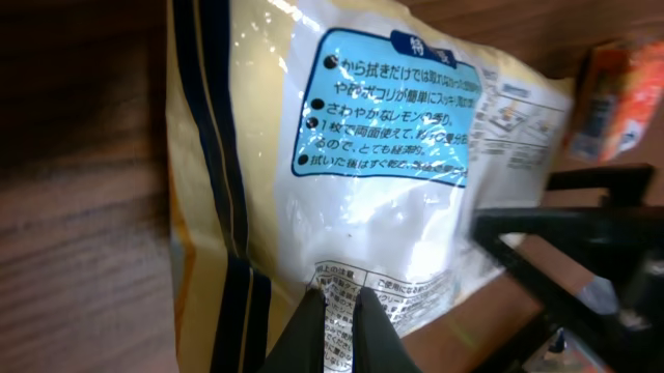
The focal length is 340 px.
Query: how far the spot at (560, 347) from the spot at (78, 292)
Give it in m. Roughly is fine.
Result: 0.53 m
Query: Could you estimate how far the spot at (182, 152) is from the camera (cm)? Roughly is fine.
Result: 9 cm
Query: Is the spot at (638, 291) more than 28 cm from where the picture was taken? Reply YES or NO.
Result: NO
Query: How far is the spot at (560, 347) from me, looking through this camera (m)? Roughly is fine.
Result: 0.43 m
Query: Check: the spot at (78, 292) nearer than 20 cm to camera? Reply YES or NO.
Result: YES
